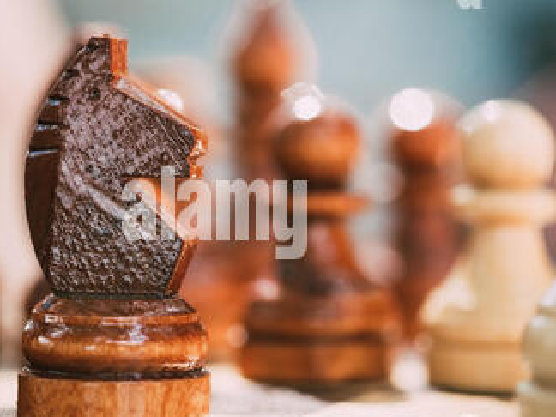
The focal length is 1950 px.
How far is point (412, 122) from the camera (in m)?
0.366
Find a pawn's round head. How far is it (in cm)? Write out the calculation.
Location: (314, 138)
Edges: (294, 86), (332, 182)
Size in the image = sqrt((332 - 294)**2 + (182 - 86)**2) = 103 px
Real size ~ 1.7 cm
Distance = focal length * real size / size in the image = 1950 * 1.7 / 103 = 32.2 cm
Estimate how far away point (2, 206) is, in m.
0.419
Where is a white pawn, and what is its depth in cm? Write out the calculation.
Location: (493, 251)
Edges: (472, 388), (517, 103)
Size in the image = sqrt((517 - 472)**2 + (388 - 103)**2) = 289 px
Real size ~ 4.5 cm
Distance = focal length * real size / size in the image = 1950 * 4.5 / 289 = 30.4 cm
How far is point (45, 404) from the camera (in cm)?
25.2
